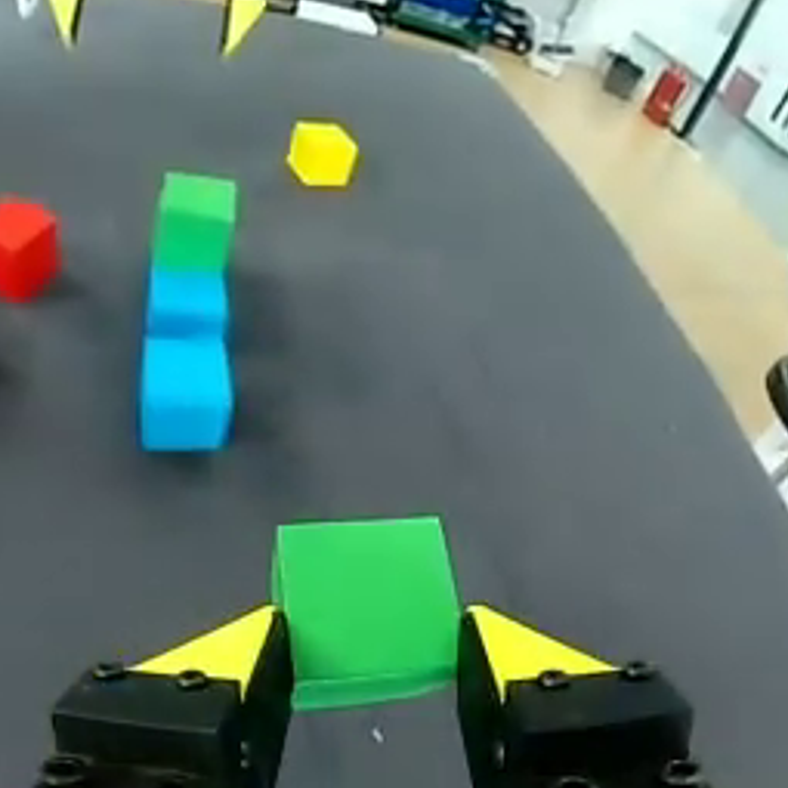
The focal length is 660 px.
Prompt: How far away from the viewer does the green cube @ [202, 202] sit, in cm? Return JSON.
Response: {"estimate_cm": 24.5}

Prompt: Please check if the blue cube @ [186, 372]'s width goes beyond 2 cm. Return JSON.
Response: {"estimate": true}

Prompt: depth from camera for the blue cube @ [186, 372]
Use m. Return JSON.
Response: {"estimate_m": 0.223}

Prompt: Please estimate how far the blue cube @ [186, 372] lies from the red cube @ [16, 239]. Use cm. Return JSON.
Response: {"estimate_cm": 10.3}

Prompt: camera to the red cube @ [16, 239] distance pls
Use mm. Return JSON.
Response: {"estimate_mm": 237}

